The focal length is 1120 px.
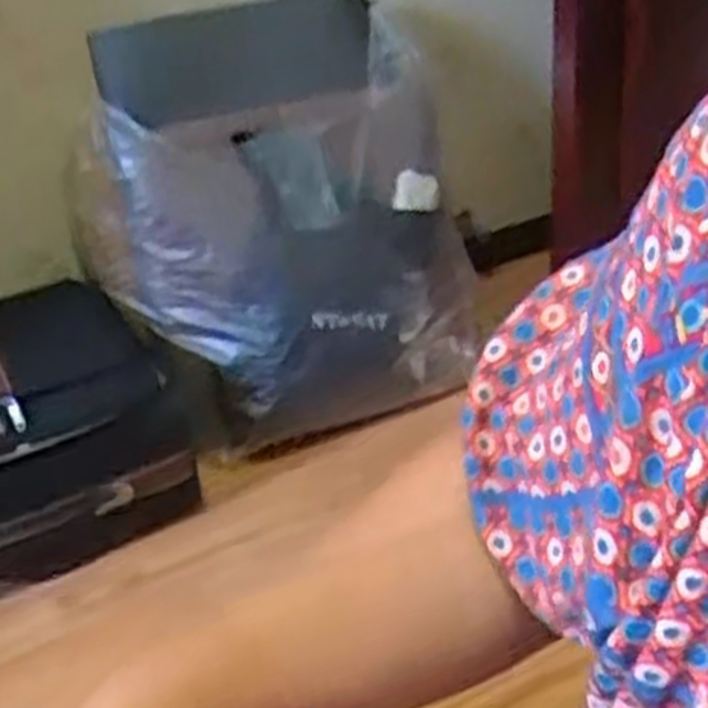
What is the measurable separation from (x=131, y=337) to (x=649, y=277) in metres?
1.25

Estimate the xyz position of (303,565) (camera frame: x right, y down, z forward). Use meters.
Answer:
(-0.062, 0.261, 1.413)

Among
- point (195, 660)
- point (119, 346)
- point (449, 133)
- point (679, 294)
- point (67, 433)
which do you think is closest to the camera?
point (679, 294)

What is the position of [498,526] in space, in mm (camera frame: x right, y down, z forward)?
(56, 66, 438)

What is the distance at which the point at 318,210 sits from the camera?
153.9 cm

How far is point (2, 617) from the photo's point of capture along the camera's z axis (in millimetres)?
1348

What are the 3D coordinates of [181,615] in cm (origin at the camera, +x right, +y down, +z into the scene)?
(-20.0, 30.3, 133.5)

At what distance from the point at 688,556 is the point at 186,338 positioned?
1275 millimetres

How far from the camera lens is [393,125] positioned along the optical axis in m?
1.60

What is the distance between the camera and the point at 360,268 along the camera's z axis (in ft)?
5.14

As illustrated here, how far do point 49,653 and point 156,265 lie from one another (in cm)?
51.1

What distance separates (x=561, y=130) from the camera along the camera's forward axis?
5.428ft

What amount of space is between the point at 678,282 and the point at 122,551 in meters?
1.20

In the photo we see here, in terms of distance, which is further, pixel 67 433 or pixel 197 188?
pixel 197 188

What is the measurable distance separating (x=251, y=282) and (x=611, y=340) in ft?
3.84

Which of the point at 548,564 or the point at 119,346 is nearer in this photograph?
the point at 548,564

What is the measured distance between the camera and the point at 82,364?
1.44 meters

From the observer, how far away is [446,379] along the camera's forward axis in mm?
1669

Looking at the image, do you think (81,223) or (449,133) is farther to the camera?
(449,133)

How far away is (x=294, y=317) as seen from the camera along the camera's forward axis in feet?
4.99

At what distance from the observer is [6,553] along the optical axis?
4.414 feet

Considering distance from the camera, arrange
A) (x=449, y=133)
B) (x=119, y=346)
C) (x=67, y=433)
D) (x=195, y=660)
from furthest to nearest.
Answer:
(x=449, y=133), (x=119, y=346), (x=67, y=433), (x=195, y=660)

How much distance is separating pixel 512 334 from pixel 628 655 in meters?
0.15
